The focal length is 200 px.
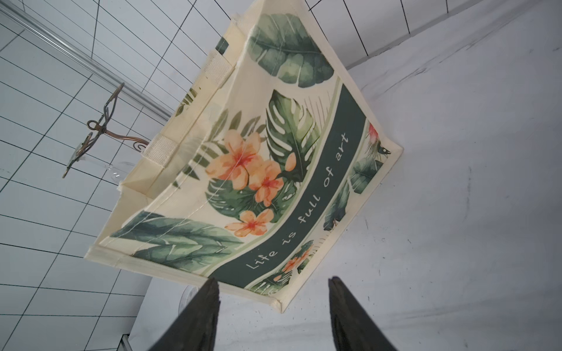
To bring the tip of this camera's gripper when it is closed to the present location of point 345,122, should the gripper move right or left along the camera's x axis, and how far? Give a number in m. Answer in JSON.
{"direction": "right", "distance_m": 0.081}

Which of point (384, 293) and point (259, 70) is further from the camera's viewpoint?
point (384, 293)

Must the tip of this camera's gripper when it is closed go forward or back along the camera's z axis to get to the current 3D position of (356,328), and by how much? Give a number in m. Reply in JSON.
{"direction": "back", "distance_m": 0.031}

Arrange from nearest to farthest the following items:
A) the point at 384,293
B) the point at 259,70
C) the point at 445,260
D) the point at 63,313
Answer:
the point at 259,70 → the point at 445,260 → the point at 384,293 → the point at 63,313

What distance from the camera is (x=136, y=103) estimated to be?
77.3 centimetres

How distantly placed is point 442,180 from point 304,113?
0.636 feet

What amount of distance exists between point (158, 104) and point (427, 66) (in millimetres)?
876

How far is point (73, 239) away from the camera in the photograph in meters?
0.597

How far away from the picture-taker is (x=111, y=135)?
49.8 centimetres

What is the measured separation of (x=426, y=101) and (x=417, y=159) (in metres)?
0.094

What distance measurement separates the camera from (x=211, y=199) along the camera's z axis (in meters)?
0.160

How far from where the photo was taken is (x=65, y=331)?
1.839 ft

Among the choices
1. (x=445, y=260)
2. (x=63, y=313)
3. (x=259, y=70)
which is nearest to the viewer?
(x=259, y=70)

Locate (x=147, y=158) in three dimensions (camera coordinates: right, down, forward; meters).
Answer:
(-0.178, -0.022, 0.275)

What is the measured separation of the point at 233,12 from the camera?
0.433 meters

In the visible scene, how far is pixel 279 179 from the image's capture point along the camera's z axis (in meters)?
0.196

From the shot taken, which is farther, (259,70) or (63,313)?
(63,313)

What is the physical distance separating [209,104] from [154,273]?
0.763 feet

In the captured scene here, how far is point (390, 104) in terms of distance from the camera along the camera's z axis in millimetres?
336

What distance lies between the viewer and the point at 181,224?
15.8 centimetres

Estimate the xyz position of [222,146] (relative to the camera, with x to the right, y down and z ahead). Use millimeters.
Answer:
(-39, -20, 148)

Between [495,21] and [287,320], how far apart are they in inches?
19.76

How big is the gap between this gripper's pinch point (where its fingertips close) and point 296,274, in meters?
0.227

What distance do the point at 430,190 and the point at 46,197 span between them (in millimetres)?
921

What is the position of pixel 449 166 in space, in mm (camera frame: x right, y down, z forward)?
(216, -9, 241)

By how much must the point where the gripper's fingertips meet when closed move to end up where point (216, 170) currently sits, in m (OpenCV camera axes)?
(-0.045, -0.054, 0.058)
